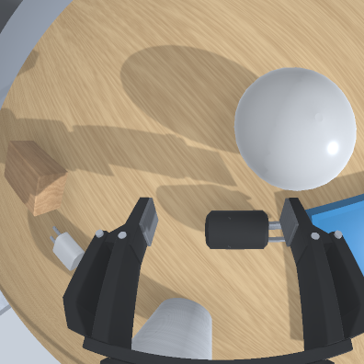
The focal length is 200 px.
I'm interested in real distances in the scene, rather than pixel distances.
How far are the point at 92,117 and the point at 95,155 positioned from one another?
4.0 centimetres

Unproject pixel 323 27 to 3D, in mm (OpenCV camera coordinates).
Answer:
(122, -148, 108)

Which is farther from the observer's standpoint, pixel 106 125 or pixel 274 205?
pixel 106 125

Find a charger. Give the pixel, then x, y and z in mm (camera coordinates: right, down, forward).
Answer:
(239, 230), at (38, 33, 127)

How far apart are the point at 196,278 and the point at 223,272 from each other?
0.027 metres

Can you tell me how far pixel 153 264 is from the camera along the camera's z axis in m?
0.182

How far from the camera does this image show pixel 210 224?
5.24 inches

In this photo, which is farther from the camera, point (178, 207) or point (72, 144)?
point (72, 144)

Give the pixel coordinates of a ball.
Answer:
[295, 129]

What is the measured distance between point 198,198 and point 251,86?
97mm

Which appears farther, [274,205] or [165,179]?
[165,179]

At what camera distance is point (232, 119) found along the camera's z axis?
0.145m

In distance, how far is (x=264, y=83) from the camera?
0.082 meters

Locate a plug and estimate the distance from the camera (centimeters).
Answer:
(67, 249), 19.0 centimeters

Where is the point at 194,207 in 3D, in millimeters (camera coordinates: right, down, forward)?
(10, 21, 162)

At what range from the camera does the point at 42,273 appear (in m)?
0.252

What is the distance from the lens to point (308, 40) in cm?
11.6

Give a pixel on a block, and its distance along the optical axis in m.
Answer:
(35, 176), 0.160 m

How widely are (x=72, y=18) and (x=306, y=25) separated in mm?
287

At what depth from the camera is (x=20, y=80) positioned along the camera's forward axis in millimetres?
221

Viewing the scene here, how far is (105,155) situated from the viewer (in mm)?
181
